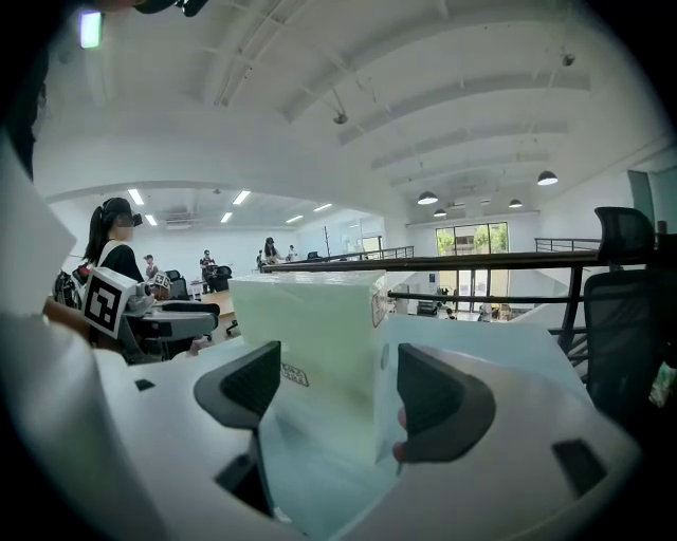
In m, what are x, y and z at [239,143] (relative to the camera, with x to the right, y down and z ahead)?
(-1.447, -1.821, 1.787)

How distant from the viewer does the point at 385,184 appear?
5360mm

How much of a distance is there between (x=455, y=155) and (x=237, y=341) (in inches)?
236.30

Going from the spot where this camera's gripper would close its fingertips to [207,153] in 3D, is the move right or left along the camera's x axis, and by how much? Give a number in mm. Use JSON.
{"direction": "left", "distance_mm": 1697}

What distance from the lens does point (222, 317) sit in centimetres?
100.8

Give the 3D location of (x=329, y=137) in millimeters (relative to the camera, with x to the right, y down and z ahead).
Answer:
(-182, -2968, 3103)

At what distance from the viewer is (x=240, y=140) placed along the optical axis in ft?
5.874

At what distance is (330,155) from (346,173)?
63.1 centimetres

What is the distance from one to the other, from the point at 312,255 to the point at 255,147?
2.821 metres

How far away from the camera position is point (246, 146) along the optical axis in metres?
1.887

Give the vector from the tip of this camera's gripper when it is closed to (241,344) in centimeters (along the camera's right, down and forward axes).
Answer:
(-41.6, 29.8, 49.4)

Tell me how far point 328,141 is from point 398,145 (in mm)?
1867

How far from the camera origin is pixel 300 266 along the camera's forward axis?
1.631 m

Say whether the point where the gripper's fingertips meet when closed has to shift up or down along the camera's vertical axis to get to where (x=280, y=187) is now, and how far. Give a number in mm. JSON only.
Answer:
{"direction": "up", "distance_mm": 1366}

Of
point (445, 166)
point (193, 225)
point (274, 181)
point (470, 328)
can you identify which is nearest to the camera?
point (470, 328)

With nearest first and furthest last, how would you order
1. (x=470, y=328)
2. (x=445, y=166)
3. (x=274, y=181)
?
(x=470, y=328), (x=274, y=181), (x=445, y=166)

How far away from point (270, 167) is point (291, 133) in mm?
969

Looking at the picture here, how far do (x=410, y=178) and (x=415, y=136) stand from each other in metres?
1.953

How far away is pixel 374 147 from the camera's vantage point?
360.2cm

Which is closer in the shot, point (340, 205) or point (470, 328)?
point (470, 328)

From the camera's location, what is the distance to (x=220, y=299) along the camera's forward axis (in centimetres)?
148.2

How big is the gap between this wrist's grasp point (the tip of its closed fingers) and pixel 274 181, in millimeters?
2837

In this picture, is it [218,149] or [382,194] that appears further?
[382,194]

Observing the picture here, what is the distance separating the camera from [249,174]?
6.527 feet

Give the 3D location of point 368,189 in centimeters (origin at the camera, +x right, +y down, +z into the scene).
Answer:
(94.9, -231.9, 452.0)

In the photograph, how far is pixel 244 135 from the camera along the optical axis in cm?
182.1

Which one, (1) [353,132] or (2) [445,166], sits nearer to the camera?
(1) [353,132]
